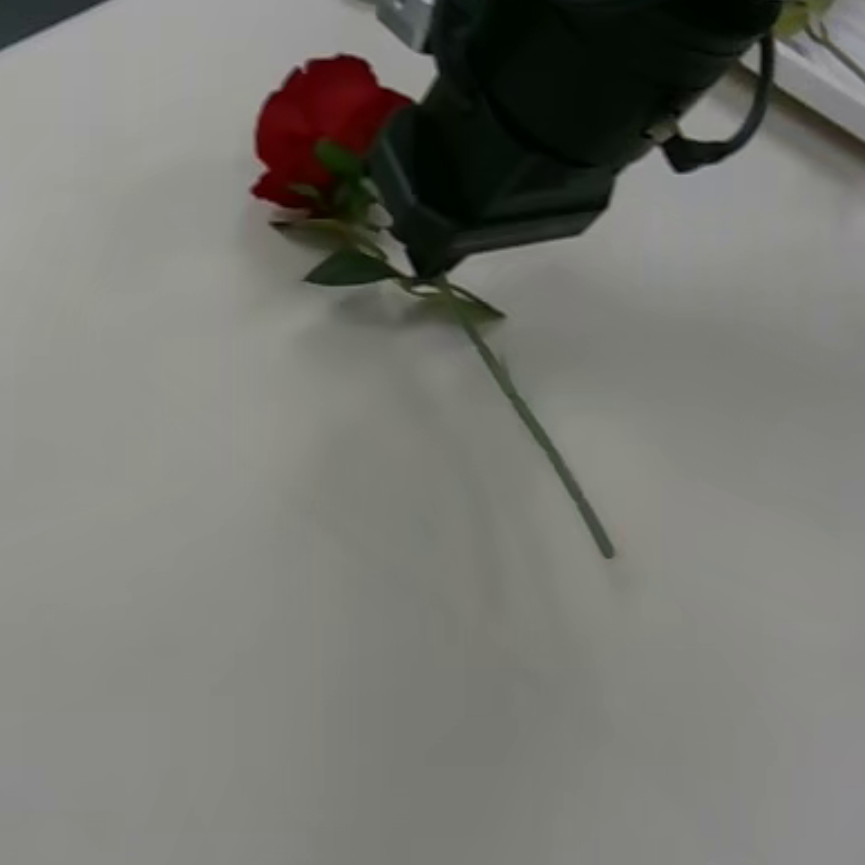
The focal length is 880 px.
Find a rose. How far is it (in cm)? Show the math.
Location: (343, 101)
Edge pixels: (269, 199), (365, 62)
Span in pixels = √((365 − 269)² + (199 − 62)²) = 167 px
Actual span ≈ 8.8 cm
Distance from the camera = focal length × actual span ÷ span in pixels = 880 × 8.8 ÷ 167 = 46.4 cm
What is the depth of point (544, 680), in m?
0.383
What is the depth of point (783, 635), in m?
0.414
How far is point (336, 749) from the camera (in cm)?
35.5
